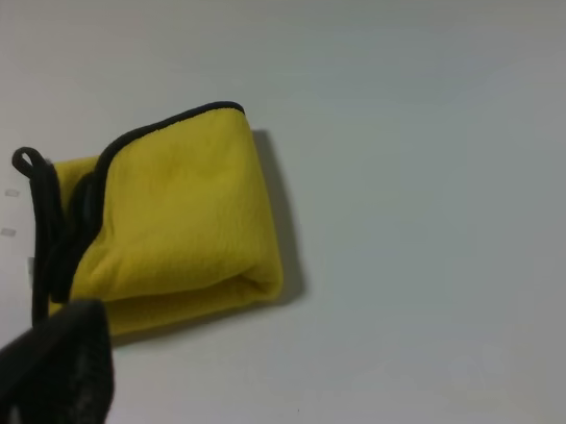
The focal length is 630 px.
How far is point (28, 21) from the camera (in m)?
0.638
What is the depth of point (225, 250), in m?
0.405
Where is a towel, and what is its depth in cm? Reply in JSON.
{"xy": [156, 228], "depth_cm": 41.6}
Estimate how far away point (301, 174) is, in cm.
50.2
